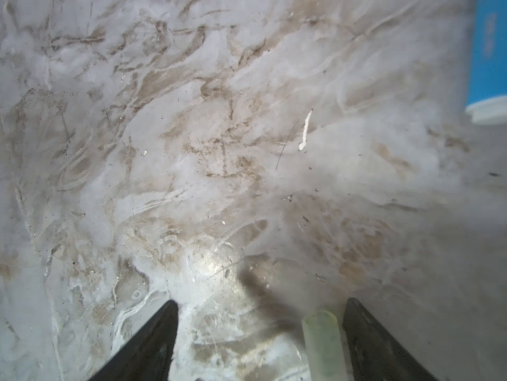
Looking at the gripper, is the translucent whitish pen cap near (x=499, y=110) off to its left or its right? Tell me briefly.
Hmm, right.

How far from the camera would you say the translucent whitish pen cap near (x=499, y=110) is? Answer in a sentence.
It's roughly 2.9 inches from the lens.

In the tool frame, what's the up/down move from the current aim to the translucent whitish pen cap near (x=499, y=110)? Tell me briefly.
A correction of 3.1 inches up.

